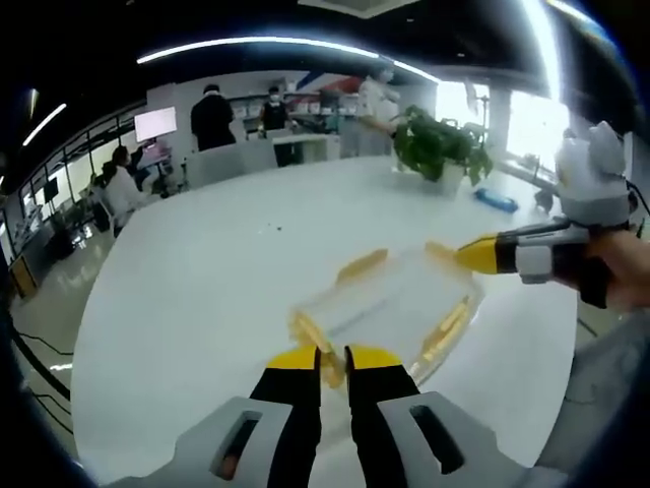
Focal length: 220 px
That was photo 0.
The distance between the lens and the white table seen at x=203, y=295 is 27.6cm.
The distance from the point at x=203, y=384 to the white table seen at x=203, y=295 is 14.6cm.
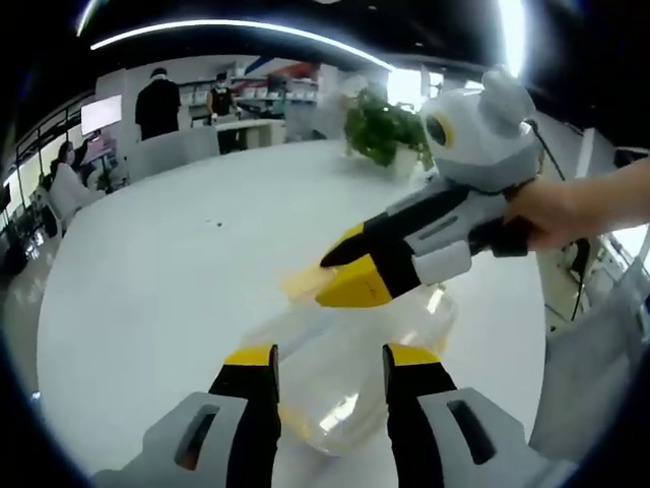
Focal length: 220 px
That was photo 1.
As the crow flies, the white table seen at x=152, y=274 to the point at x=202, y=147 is 74.7cm.
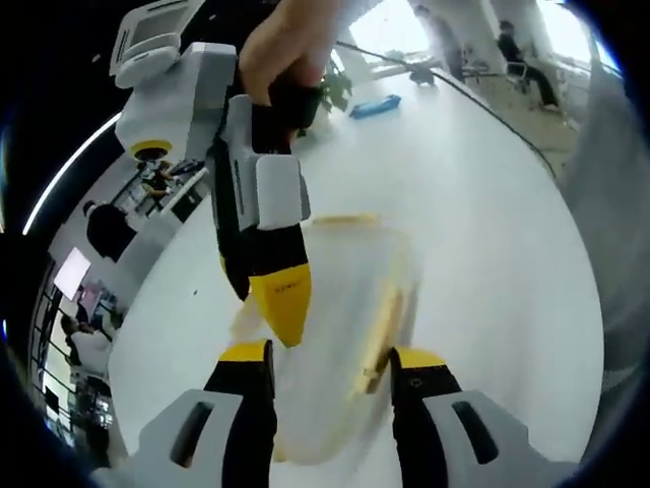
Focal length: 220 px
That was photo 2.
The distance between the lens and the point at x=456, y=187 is 23.6cm.
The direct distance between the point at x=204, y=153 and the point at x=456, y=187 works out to 27.3cm.
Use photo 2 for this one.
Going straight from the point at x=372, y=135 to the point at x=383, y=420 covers 52.7cm.
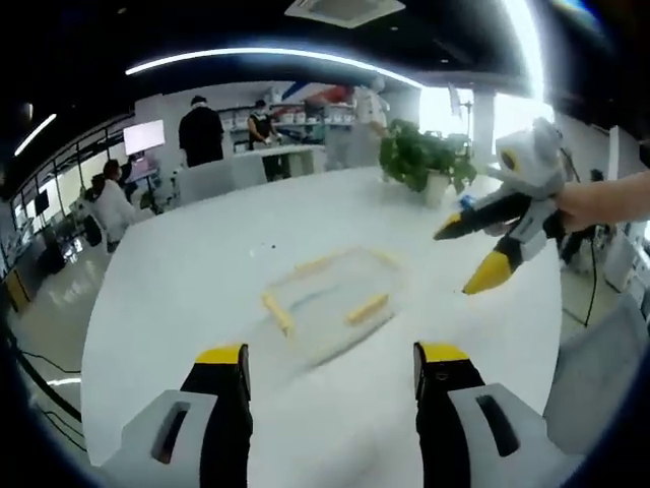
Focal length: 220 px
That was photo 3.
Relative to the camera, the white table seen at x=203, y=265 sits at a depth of 40.3cm.
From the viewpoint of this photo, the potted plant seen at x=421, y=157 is 60.5cm away.
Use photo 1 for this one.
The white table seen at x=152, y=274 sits 23.7cm from the camera.
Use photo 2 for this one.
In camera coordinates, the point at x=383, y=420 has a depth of 11.6cm.
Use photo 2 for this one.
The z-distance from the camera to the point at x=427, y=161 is 29.9cm.
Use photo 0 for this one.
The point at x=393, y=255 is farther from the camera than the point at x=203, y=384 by 19.9cm.
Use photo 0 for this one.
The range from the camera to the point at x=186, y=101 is 286.4cm.
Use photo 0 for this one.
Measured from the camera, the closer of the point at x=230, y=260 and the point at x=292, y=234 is the point at x=230, y=260.
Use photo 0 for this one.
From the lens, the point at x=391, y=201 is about 57.5cm away.
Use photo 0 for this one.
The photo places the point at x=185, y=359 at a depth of 18.3cm.
